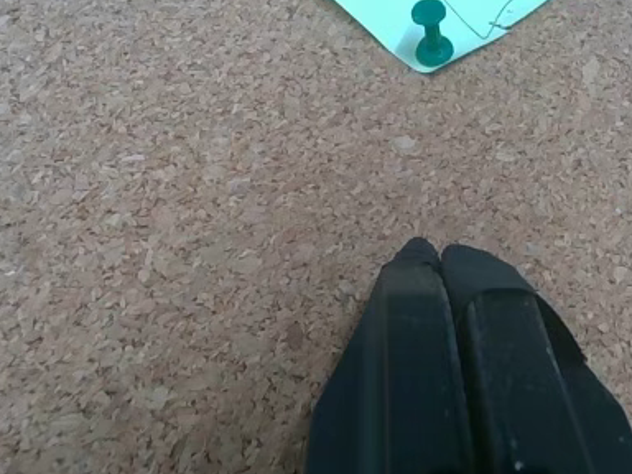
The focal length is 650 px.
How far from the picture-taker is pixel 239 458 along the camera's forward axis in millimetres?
90

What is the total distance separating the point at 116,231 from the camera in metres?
0.11

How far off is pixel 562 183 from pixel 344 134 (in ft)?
0.14

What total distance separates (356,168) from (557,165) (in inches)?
1.49

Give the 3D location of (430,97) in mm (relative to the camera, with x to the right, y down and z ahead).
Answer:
(23, -28, 126)

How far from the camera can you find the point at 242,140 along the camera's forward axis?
12.0cm

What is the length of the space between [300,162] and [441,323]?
0.173 feet

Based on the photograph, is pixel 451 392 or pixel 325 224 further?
pixel 325 224

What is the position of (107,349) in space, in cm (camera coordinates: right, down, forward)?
(-3.0, 1.7, 9.9)

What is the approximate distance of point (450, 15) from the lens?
13.9cm

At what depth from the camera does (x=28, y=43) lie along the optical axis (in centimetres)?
13.4

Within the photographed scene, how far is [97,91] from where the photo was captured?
12.7 cm

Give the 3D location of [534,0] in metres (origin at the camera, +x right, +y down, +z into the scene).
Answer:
(0.050, -0.055, 0.143)

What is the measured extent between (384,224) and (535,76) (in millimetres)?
50

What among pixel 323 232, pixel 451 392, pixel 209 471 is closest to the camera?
pixel 451 392

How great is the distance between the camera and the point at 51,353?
0.10 meters

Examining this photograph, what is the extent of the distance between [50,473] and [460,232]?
0.230 feet

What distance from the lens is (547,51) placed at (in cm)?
13.4

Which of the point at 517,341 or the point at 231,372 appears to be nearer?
the point at 517,341

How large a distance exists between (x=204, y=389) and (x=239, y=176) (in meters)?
0.04

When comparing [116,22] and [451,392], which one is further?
[116,22]

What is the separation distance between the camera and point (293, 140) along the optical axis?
0.12 metres

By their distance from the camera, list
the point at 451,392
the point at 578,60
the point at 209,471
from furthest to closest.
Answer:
the point at 578,60
the point at 209,471
the point at 451,392
